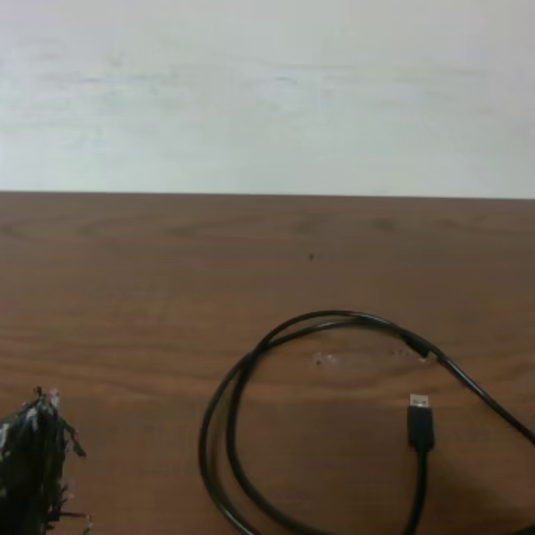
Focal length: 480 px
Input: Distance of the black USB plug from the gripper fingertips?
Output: approx. 236 mm
